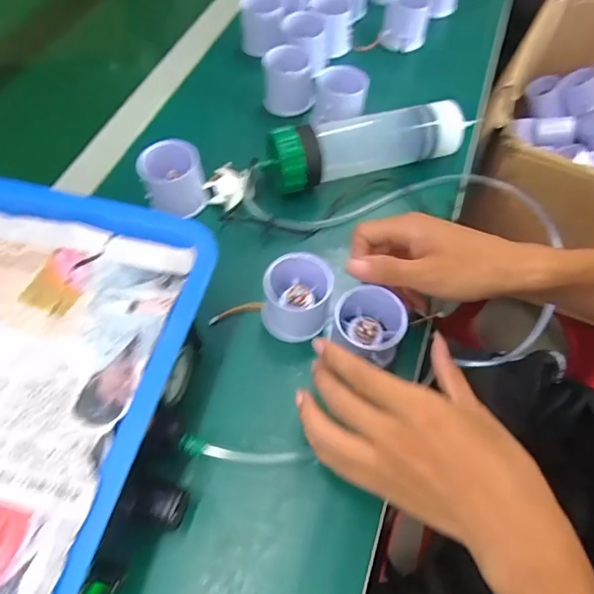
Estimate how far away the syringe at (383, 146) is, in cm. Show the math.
Opposite edges: (264, 166), (465, 117)
True size ~ 20.5 cm
Apparent size = sqrt((465 - 264)**2 + (166 - 117)**2) = 207 px
Focal length ~ 460 px
Depth = focal length * true size / apparent size = 460 * 20.5 / 207 = 45.6 cm
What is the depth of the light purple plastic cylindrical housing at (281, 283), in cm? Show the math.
Opposite edges: (296, 252), (296, 343)
True size ~ 7.5 cm
Apparent size = 343 - 252 = 91 px
Depth = focal length * true size / apparent size = 460 * 7.5 / 91 = 37.9 cm
